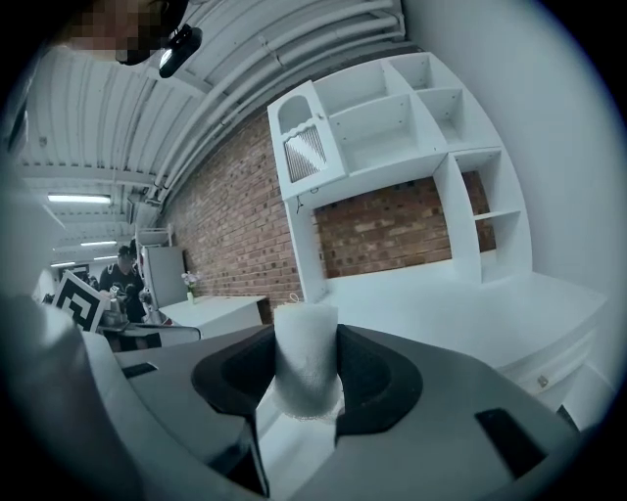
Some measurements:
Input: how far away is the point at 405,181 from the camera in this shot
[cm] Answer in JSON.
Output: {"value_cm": 63.7}
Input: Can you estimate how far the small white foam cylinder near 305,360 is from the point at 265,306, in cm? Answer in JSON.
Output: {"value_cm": 120.8}
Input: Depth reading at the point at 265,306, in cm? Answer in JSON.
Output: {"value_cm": 116.5}
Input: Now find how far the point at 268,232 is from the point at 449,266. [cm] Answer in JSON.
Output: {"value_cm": 113.5}
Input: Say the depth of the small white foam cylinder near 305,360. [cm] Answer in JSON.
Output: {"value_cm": 8.5}
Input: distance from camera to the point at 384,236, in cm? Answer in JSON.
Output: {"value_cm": 76.2}
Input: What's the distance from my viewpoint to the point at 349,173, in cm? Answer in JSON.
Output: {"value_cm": 52.6}
